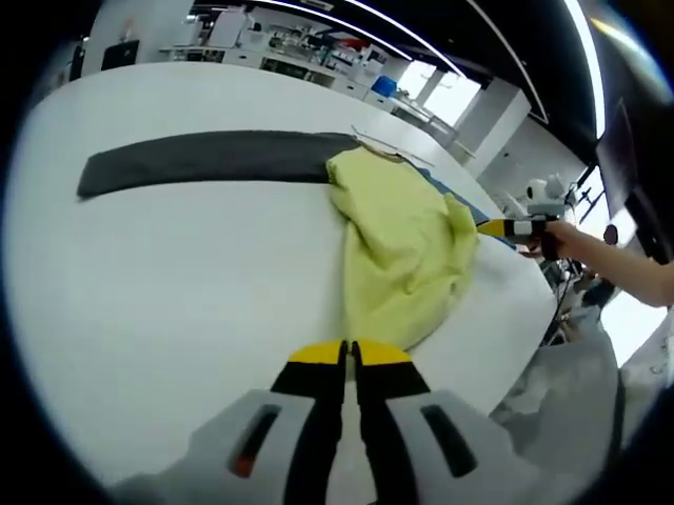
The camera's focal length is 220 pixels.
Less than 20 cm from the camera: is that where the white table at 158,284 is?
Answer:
Yes
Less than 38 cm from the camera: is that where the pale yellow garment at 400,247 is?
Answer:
Yes
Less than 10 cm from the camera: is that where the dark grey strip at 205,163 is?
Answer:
No
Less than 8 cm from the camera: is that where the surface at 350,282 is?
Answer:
No
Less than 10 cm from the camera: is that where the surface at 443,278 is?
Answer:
No
